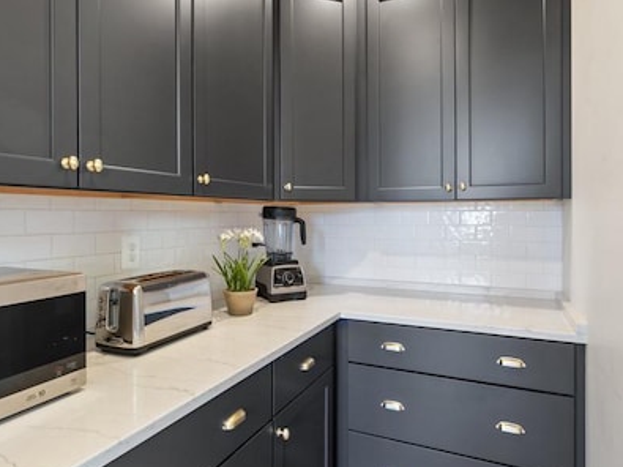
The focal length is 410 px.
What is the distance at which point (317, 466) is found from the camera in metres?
1.69

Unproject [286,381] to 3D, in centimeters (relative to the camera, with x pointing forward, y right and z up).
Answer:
(144, -9, -51)

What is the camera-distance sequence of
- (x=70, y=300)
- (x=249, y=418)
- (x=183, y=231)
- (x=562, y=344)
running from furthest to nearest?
(x=183, y=231) → (x=562, y=344) → (x=249, y=418) → (x=70, y=300)

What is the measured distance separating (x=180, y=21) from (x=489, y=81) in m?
1.31

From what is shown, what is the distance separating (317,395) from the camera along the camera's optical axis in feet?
5.53

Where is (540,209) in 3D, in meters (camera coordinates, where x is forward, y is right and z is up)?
(2.05, 1.17, 0.13)

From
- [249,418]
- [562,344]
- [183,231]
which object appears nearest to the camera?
[249,418]

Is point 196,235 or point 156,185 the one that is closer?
point 156,185

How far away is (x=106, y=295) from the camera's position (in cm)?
129

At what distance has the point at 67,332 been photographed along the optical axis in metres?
1.01

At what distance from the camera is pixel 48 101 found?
932mm

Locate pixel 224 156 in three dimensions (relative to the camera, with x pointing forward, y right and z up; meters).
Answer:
(1.53, -0.32, 0.29)

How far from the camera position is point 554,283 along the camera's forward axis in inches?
80.4

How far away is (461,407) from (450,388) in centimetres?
8

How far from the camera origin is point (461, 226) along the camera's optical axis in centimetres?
222

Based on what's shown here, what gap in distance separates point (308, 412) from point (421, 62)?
163cm

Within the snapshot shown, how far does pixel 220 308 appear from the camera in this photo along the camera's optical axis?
6.36 feet

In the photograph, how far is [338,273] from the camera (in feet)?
8.38

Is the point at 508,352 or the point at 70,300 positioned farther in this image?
the point at 508,352

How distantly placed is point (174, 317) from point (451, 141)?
1.41m

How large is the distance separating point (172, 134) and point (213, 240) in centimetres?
83

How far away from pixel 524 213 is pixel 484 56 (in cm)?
82

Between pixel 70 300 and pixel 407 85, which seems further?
pixel 407 85
